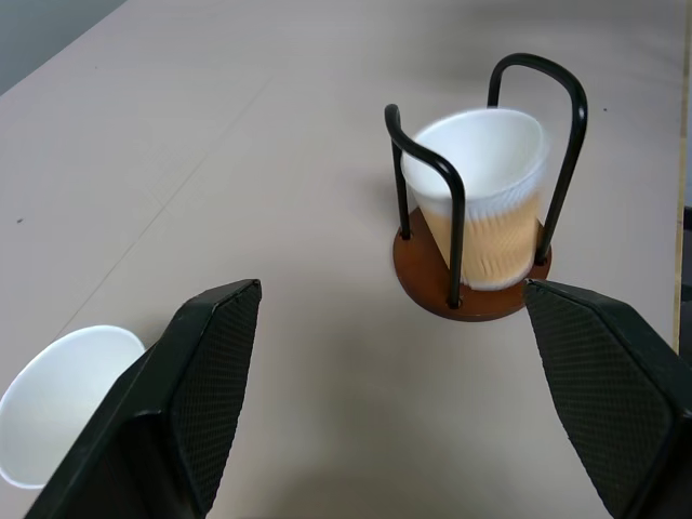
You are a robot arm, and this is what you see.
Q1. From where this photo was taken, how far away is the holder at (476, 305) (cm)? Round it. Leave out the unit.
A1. 26

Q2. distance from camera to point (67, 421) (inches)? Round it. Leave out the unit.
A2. 9

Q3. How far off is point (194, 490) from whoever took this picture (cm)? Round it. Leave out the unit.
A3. 7

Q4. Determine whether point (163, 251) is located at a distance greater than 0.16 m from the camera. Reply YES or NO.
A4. YES

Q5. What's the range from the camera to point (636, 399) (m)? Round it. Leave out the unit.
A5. 0.06

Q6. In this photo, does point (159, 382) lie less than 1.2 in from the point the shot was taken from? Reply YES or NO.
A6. NO

